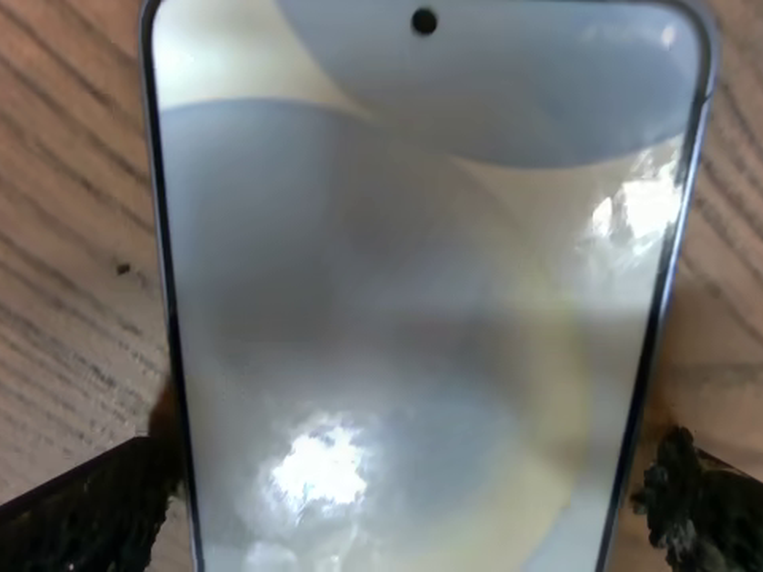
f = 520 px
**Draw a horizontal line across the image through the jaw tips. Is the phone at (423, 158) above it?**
Yes.

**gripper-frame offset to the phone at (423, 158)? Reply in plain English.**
0.2 cm right, 5.6 cm up and 0.2 cm forward, relative to the hand.

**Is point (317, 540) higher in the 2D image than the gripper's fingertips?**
No.

